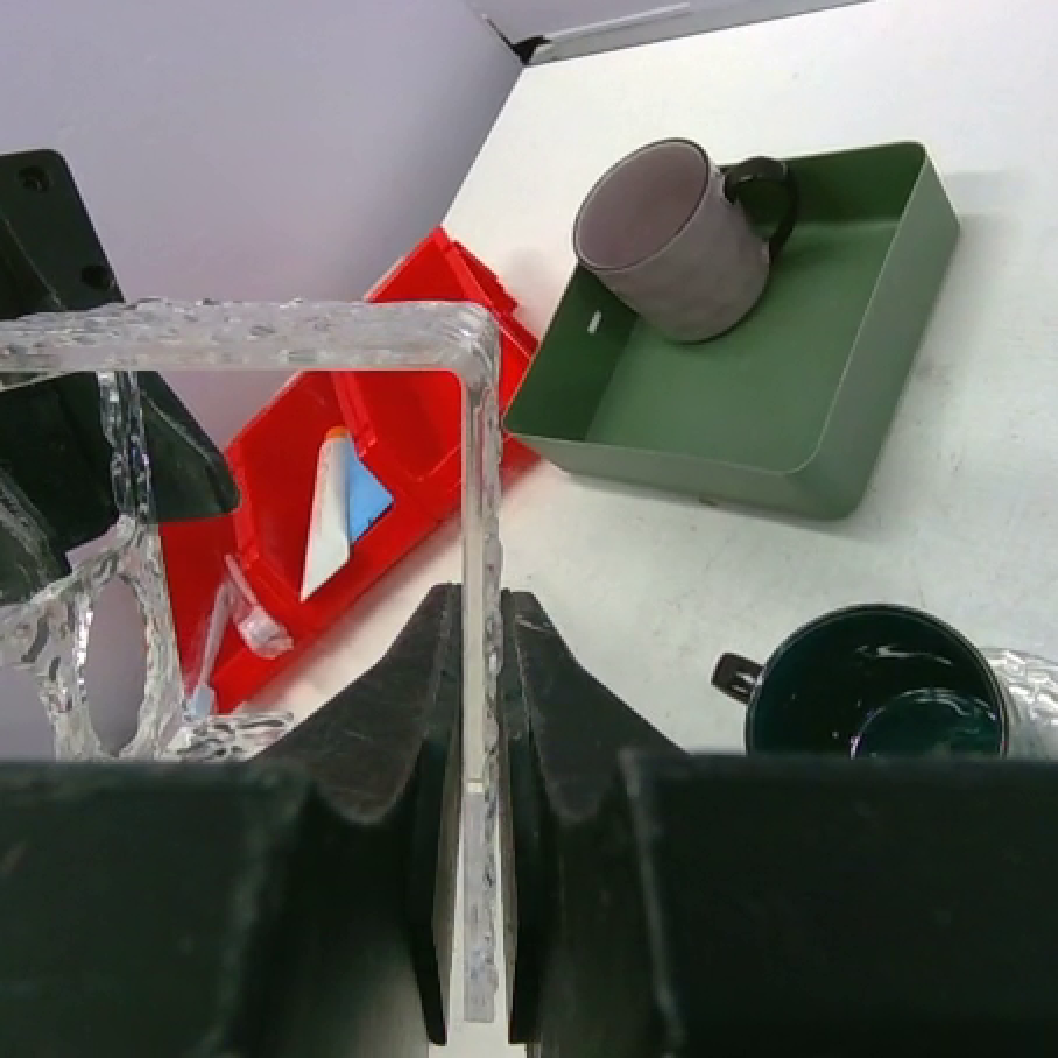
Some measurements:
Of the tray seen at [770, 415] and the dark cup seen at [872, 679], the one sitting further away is the tray.
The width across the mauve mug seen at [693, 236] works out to 112 mm.
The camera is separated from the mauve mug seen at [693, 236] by 484 mm.
